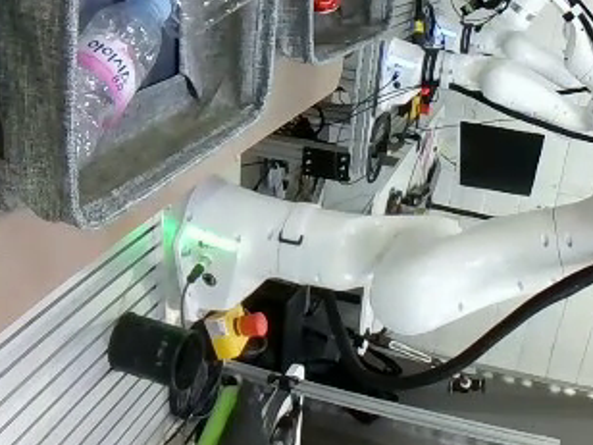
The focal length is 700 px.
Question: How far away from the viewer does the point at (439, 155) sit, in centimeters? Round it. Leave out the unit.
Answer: 319

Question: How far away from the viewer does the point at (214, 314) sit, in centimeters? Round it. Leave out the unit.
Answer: 106

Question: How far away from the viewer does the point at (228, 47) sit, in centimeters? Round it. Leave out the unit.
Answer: 60

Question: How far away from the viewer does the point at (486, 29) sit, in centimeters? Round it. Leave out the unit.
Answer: 202

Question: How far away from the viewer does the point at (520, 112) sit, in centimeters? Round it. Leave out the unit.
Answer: 196

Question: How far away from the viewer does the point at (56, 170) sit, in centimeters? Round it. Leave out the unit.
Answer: 37

